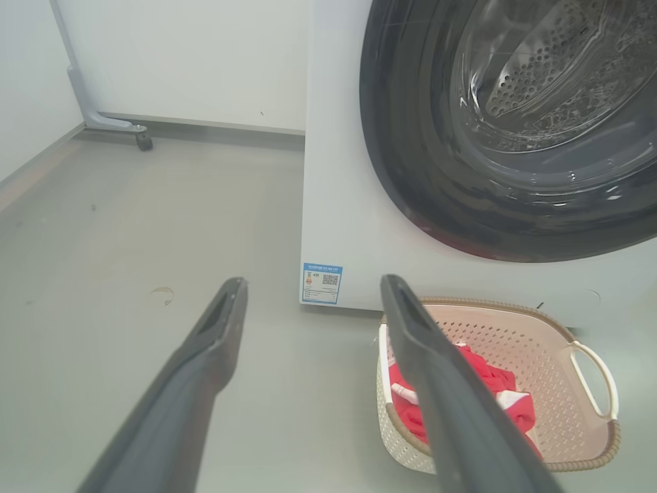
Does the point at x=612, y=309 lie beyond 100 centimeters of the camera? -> no
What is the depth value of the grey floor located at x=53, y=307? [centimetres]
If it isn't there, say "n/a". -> 63.4 centimeters
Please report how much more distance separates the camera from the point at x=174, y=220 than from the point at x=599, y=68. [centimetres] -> 48.4 centimeters
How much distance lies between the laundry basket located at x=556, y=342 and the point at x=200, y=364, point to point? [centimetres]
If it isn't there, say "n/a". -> 59.2 centimeters
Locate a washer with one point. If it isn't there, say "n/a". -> x=348, y=205
